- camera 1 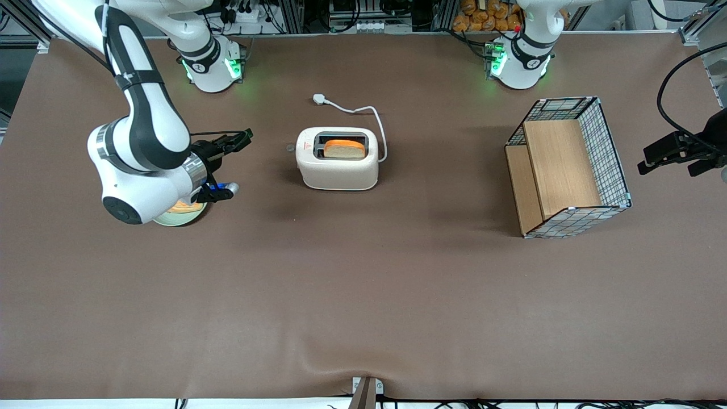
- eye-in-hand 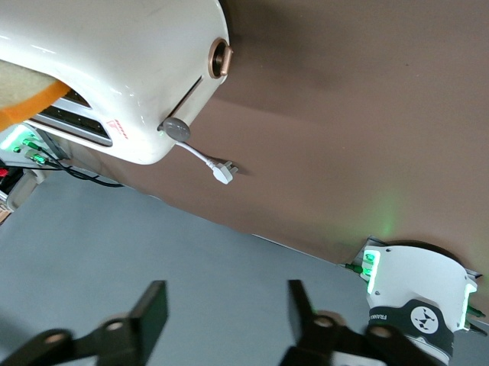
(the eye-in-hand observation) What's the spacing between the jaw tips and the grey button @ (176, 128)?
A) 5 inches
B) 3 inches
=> A
